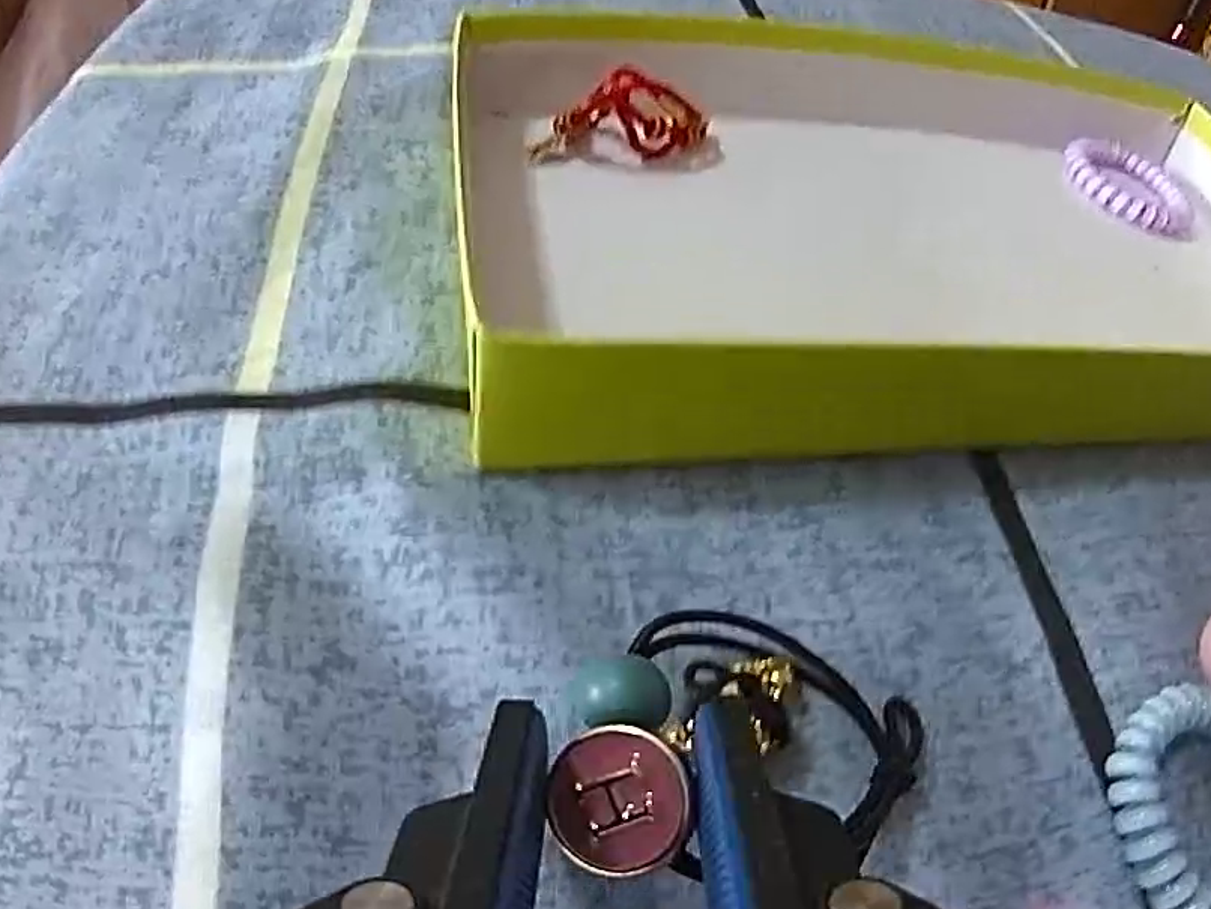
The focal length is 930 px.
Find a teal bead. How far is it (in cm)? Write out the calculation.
Pixel: (625, 685)
Edges: (570, 690), (670, 693)
Size in the image = √((670 - 570)² + (693 - 690)²) = 100 px
Real size ≈ 1.5 cm
Distance = focal length × real size / size in the image = 930 × 1.5 / 100 = 13.9 cm
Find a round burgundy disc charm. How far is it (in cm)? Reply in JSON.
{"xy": [616, 786], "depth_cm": 11.5}
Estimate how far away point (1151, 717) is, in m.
0.144
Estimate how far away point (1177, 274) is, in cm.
25.4
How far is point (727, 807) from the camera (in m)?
0.096
